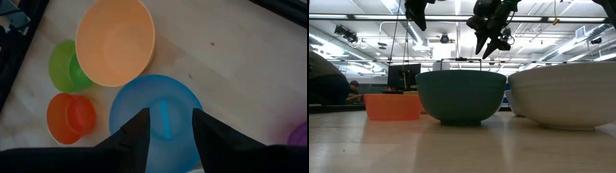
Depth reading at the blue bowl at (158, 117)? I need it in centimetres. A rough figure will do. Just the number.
31

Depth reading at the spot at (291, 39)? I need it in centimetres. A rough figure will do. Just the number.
24

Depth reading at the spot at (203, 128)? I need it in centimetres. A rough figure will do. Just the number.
8

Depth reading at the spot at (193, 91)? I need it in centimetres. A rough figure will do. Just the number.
30

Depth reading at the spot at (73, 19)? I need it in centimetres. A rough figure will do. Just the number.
39

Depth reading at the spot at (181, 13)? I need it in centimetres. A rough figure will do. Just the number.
30

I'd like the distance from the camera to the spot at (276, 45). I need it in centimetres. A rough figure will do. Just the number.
25

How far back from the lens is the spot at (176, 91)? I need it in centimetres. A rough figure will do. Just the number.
28

